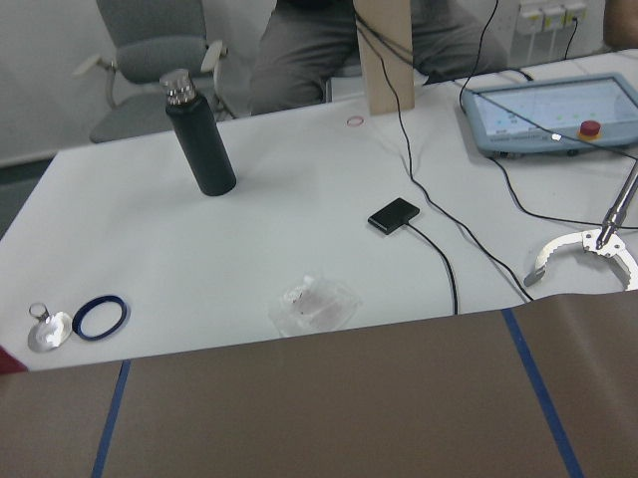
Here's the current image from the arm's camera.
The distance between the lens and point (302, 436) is 41.8 centimeters.
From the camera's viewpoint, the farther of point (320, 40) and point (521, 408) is point (320, 40).
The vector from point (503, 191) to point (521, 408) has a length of 33.3 centimeters.
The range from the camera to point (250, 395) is 45.8 centimeters.
